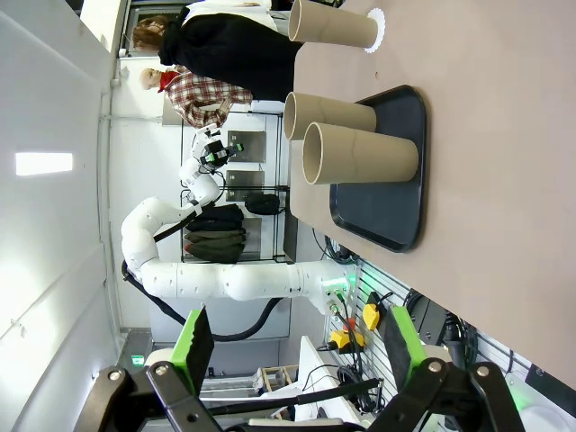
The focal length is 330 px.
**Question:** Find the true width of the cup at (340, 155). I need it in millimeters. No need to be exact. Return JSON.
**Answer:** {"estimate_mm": 72}

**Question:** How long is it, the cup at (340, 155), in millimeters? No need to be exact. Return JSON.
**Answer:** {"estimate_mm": 172}

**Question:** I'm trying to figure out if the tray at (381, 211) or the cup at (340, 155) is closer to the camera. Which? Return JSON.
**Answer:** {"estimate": "cup"}

